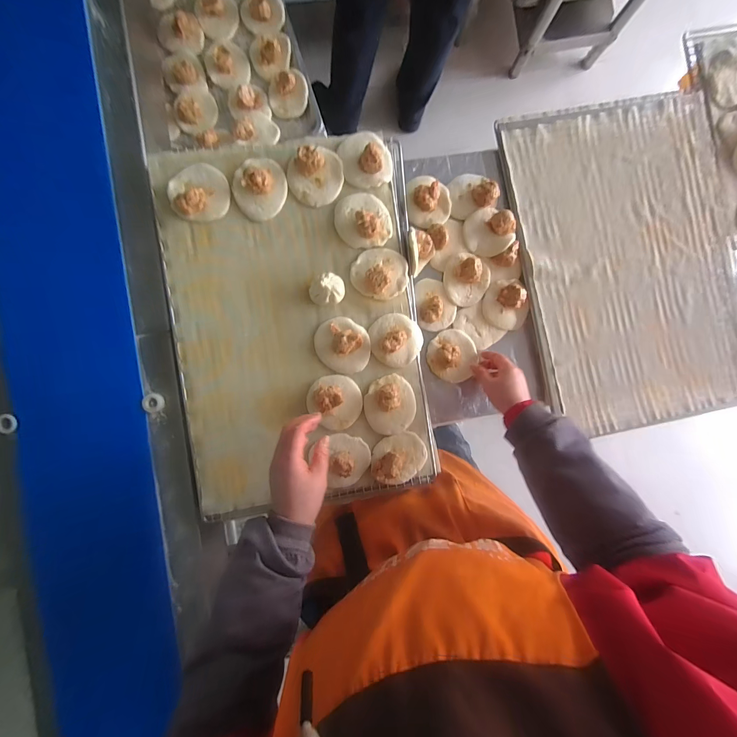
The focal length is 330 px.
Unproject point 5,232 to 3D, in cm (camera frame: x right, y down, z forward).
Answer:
(-59.4, -22.3, 54.6)

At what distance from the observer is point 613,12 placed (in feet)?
4.15

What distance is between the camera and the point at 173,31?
0.68 m

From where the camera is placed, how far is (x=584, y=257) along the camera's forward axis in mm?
624

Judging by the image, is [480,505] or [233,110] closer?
[480,505]

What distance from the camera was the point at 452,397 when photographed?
2.055 ft

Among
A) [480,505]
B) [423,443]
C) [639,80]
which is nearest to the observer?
[480,505]

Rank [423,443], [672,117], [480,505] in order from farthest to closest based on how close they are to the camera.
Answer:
[672,117], [423,443], [480,505]

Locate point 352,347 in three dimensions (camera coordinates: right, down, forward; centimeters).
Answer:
(-2.5, -3.4, 54.3)

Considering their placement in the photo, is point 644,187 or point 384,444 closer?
point 384,444

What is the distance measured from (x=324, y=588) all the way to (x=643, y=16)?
2.05 m

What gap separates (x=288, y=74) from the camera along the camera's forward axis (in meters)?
0.70

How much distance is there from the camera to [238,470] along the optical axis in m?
0.56

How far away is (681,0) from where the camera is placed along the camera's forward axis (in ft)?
3.81

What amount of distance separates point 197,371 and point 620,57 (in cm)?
195.0

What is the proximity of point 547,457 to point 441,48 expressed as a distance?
1272 millimetres

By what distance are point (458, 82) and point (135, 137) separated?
4.694ft

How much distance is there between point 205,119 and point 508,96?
1358 mm

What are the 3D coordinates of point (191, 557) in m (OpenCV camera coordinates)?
(-0.291, 0.310, 0.548)

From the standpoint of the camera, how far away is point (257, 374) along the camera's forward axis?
22.30 inches

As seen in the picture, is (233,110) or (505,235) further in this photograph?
(233,110)

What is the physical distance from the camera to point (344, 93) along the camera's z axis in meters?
1.12

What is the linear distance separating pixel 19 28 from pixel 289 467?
0.91 metres
